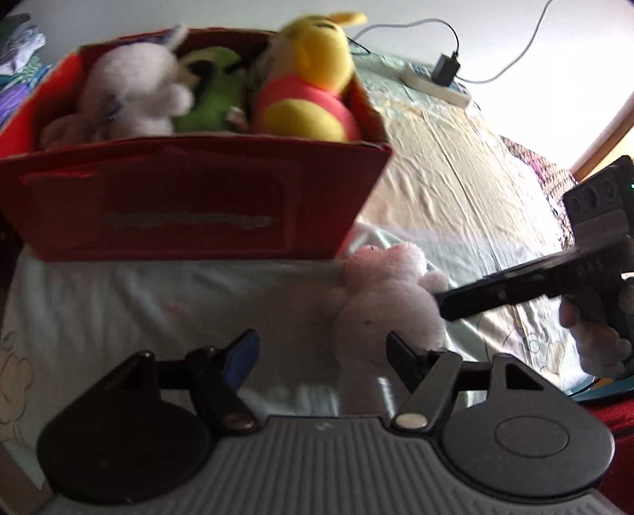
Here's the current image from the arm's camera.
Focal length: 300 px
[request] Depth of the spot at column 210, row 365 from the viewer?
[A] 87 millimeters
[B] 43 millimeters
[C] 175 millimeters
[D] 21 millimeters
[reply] A
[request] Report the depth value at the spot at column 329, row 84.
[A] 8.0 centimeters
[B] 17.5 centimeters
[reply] B
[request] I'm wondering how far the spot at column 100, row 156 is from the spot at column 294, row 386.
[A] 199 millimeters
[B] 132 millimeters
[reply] A
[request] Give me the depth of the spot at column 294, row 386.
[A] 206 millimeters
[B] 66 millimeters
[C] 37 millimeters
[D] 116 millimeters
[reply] A
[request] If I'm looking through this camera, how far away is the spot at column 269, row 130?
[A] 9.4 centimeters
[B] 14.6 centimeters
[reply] B
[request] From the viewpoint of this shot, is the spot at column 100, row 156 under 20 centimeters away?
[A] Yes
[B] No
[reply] A
